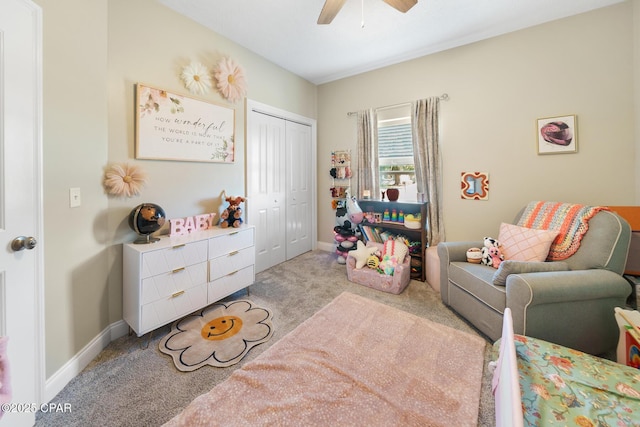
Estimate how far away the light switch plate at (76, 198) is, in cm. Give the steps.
Endpoints: (74, 187), (75, 207)
Real size ~ 12.0 cm
Size in pixels = sqrt((75 - 74)**2 + (207 - 187)**2) = 20 px
Focal length ~ 250 px
Distance from the camera = focal length * real size / size in pixels = 250 * 12.0 / 20 = 150.0 cm
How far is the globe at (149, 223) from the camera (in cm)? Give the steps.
Endpoints: (146, 202), (146, 243)
Real size ~ 30.0 cm
Size in pixels = 243 - 202 = 41 px
Distance from the camera = focal length * real size / size in pixels = 250 * 30.0 / 41 = 182.9 cm
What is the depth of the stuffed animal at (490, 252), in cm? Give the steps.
Endpoints: (492, 237), (492, 266)
Real size ~ 25.2 cm
Size in pixels = 266 - 237 = 29 px
Distance from the camera = focal length * real size / size in pixels = 250 * 25.2 / 29 = 217.2 cm
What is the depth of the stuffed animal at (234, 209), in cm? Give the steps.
Endpoints: (224, 190), (224, 228)
Real size ~ 38.1 cm
Size in pixels = 228 - 190 = 38 px
Distance from the camera = focal length * real size / size in pixels = 250 * 38.1 / 38 = 250.7 cm
